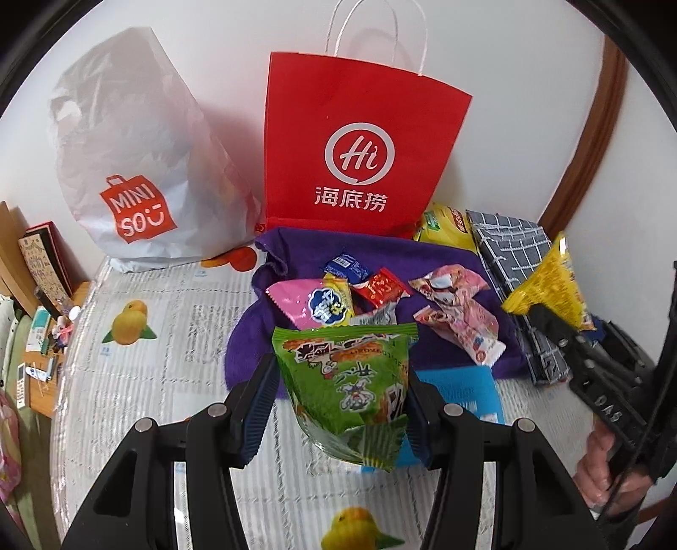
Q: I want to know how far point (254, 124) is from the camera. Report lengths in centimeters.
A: 31.8 cm
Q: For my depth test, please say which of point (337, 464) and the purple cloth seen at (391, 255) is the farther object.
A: the purple cloth seen at (391, 255)
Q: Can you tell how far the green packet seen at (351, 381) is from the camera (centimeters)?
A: 9.1 cm
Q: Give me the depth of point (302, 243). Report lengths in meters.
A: 0.359 m
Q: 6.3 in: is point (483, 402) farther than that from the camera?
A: yes
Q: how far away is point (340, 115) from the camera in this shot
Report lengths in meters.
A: 0.236 m
